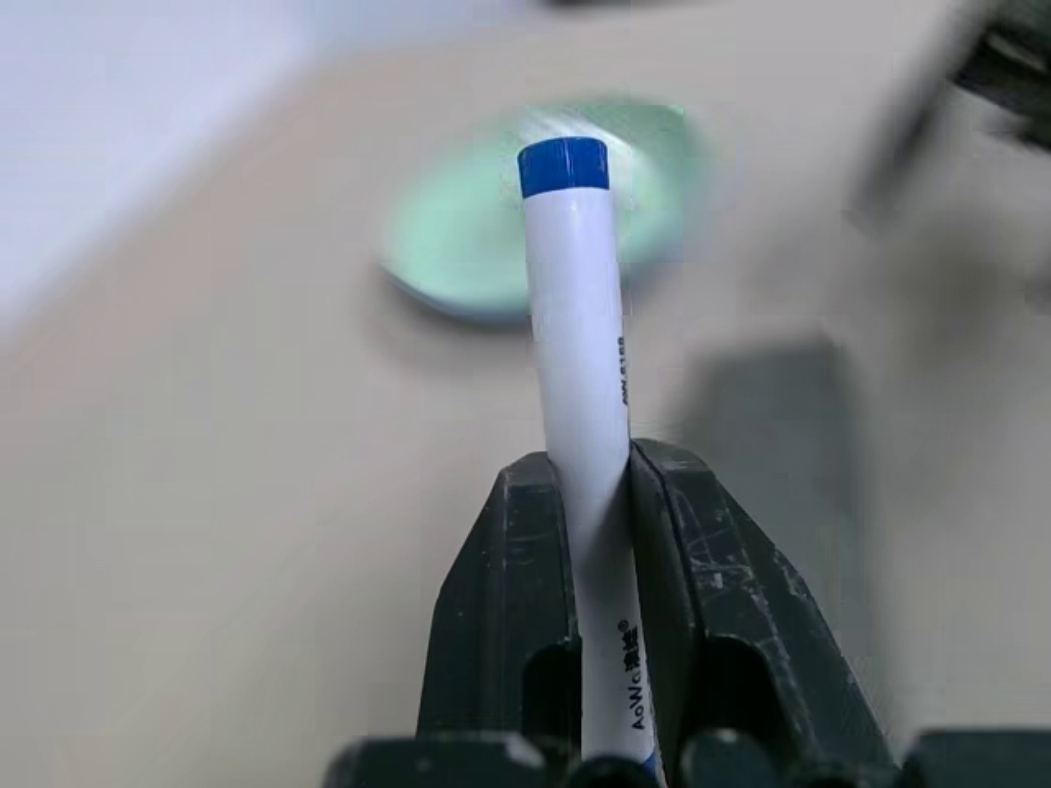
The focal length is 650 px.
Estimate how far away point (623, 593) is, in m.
0.095
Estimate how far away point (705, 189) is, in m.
0.355
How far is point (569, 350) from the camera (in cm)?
9.5
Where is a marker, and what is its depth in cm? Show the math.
Position in the image: (578, 376)
Opposite edges: (548, 456), (629, 449)
Size in the image = √((629 − 548)² + (456 − 449)²) = 81 px
Actual size ≈ 1.2 cm
Distance from the camera = focal length × actual size ÷ size in the image = 650 × 1.2 ÷ 81 = 9.6 cm
